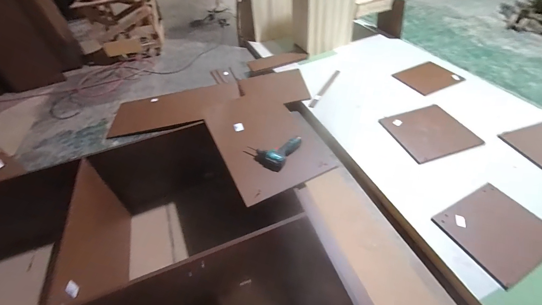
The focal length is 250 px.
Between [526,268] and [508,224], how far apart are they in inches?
8.59

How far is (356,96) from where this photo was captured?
7.293 feet

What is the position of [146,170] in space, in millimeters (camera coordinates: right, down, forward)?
(-778, 111, 1554)

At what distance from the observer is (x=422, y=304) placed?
1281mm

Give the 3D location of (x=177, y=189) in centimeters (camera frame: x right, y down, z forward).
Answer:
(-60.5, 24.0, 161.1)

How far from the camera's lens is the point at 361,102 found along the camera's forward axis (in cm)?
216.6

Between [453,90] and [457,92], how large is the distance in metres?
0.045

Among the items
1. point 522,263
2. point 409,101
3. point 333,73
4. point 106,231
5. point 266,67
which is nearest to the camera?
point 522,263

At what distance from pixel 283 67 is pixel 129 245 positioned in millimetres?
2151

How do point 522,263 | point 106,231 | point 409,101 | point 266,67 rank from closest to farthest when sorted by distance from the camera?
point 522,263 < point 106,231 < point 409,101 < point 266,67

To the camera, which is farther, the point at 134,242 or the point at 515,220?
the point at 134,242

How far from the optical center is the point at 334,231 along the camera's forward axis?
173.9cm

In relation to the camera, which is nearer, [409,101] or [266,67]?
[409,101]

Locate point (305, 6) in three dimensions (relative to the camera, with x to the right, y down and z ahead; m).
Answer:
(0.352, -1.496, 2.554)

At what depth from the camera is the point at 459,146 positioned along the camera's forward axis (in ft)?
5.691

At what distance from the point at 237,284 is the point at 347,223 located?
32.21 inches

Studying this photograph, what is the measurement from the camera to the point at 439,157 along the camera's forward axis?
1751 mm

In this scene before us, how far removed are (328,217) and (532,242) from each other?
1.047 metres

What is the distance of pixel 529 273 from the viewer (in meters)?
1.131

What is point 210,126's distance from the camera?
1439mm

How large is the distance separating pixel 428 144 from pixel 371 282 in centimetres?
102.2

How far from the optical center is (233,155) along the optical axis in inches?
54.15

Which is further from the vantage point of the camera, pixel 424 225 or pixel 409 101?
pixel 409 101
